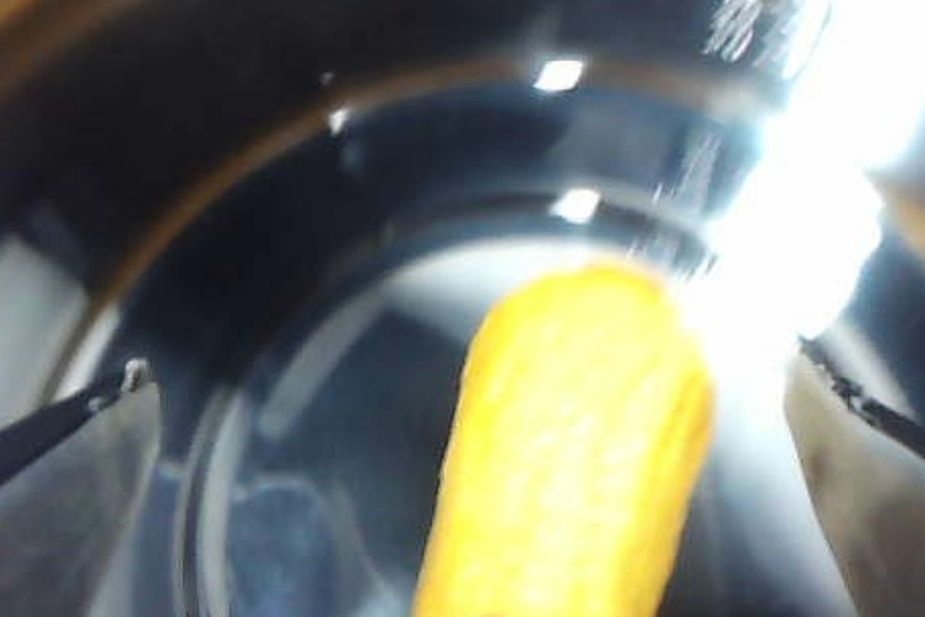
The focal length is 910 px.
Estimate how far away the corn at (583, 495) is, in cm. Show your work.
True size ≈ 3.5 cm
Edge pixels: (443, 465), (684, 518)
Size in pixels = sqrt((684 - 443)^2 + (518 - 465)^2) = 247 px
Distance from the camera = focal length * true size / size in pixels = 910 * 3.5 / 247 = 12.9 cm
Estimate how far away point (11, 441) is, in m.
0.101
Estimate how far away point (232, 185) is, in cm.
18.3
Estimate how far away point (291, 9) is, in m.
0.166
